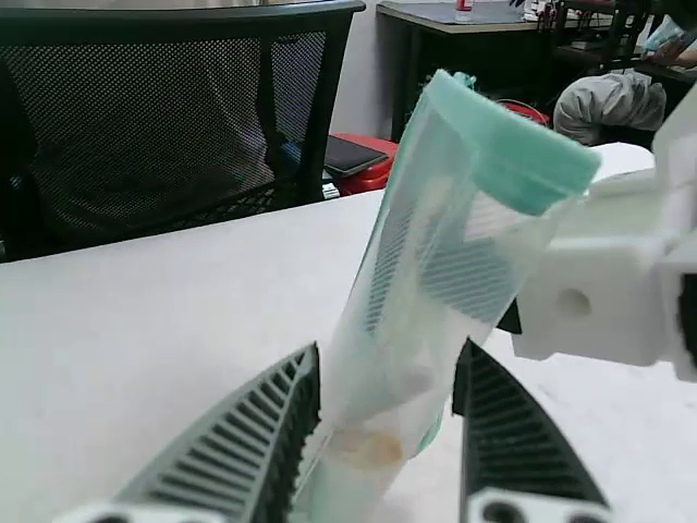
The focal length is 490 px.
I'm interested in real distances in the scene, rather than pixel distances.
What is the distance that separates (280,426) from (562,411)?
1.003 feet

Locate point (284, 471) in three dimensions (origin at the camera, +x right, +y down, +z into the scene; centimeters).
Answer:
(-1.3, 4.2, 9.8)

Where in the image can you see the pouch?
[436,272]

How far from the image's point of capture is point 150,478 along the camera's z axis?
3.32 inches

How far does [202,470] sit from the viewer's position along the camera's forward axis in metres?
0.09

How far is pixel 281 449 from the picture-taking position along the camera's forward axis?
96 millimetres

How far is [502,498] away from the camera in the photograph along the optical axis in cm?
8.4

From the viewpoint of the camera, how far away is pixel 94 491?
0.27m

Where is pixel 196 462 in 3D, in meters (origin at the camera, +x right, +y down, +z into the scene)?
(-0.027, 0.036, 0.088)

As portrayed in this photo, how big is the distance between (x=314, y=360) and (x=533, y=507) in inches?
2.37

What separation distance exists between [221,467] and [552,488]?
0.06 metres

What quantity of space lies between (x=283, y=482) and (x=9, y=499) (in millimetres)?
258

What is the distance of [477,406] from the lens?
0.11 meters

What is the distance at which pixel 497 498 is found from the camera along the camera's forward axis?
0.08m

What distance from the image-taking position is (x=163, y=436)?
0.978 ft
